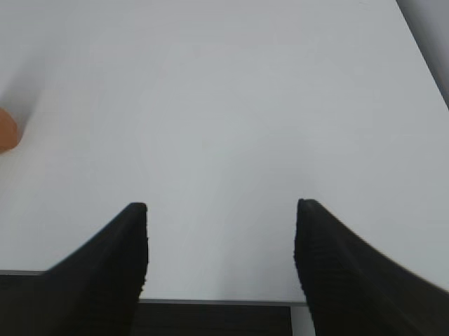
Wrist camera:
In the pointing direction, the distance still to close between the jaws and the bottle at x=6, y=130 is 30cm.
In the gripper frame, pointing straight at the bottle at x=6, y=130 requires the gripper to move down.
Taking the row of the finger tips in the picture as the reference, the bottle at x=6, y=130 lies above it.
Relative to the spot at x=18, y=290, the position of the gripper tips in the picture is higher.
